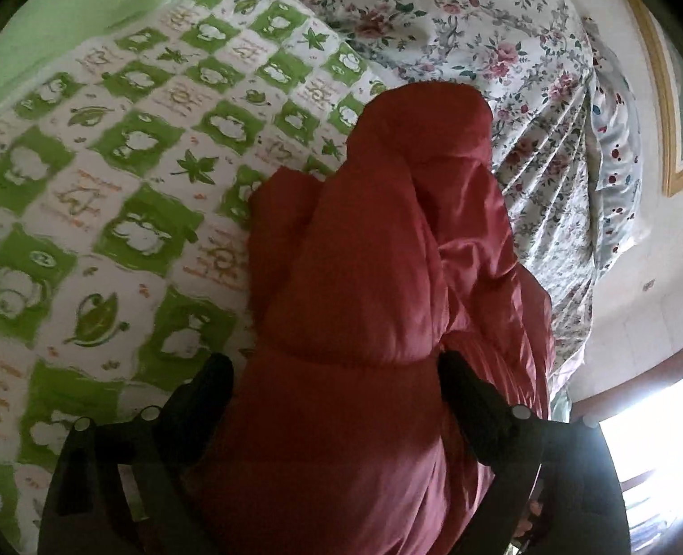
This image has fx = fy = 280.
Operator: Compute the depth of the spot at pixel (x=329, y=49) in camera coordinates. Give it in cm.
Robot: Roughly 19.9 cm.
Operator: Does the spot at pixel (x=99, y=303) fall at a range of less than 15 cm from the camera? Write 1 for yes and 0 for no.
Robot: 1
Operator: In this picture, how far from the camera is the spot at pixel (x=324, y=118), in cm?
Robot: Around 22.7 cm.
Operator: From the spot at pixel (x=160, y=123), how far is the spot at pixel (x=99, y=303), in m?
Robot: Around 0.108 m.
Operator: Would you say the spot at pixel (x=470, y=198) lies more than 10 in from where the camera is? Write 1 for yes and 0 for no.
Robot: 0
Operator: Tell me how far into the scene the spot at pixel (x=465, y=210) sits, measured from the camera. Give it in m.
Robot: It's 0.126 m away.
